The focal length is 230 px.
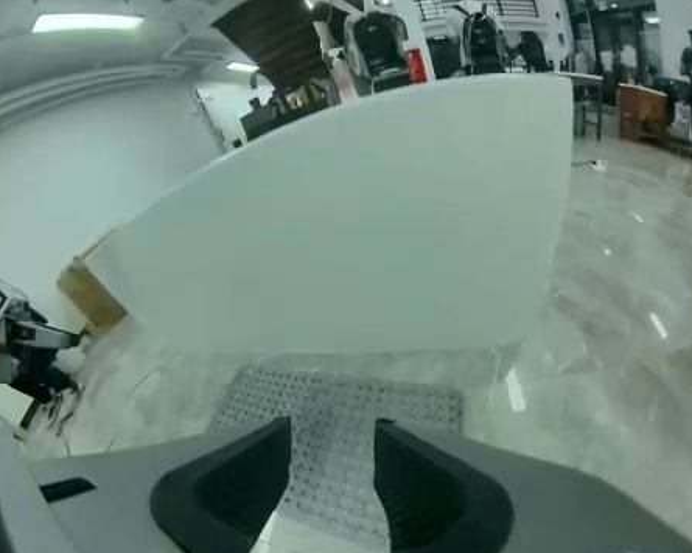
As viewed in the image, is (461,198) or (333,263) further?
(333,263)

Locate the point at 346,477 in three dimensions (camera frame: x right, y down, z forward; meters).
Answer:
(0.004, 0.442, 0.411)

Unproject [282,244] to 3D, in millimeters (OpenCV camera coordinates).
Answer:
(-135, -69, 491)

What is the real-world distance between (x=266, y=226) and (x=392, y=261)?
0.27m

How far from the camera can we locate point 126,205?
236.5 cm

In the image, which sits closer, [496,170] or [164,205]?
[496,170]

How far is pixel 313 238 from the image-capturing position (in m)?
0.47

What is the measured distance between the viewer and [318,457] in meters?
0.47

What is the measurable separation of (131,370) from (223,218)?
1.23 meters

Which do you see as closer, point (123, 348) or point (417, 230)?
point (417, 230)

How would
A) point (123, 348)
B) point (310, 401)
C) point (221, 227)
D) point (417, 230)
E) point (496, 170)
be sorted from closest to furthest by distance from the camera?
point (496, 170) < point (417, 230) < point (221, 227) < point (310, 401) < point (123, 348)

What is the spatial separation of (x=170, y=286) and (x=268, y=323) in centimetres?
37.2

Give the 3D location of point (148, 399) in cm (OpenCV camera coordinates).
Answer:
(-87.3, 52.4, 75.4)

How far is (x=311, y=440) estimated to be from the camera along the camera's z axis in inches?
20.05

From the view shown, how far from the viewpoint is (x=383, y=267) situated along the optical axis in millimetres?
475

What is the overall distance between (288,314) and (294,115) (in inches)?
112.35

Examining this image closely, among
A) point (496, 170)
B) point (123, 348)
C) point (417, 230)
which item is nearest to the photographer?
point (496, 170)

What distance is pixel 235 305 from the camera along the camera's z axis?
64.8cm

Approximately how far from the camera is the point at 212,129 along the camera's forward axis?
3885 mm

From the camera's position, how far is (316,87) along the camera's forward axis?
2461mm

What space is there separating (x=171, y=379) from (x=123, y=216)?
9.418ft

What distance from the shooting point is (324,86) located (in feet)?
8.35

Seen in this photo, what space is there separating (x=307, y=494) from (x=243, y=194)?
2.168ft
